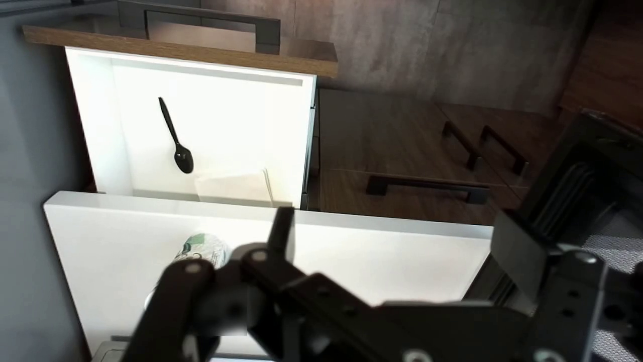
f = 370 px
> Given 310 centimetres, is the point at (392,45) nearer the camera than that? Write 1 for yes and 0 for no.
1
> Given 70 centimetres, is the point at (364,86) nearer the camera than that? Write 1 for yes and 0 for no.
0
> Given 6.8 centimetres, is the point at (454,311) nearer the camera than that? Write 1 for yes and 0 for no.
0
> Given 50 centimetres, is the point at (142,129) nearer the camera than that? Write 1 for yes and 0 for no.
0
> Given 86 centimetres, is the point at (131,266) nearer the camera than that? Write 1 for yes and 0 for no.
1
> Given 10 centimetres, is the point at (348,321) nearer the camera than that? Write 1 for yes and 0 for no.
1
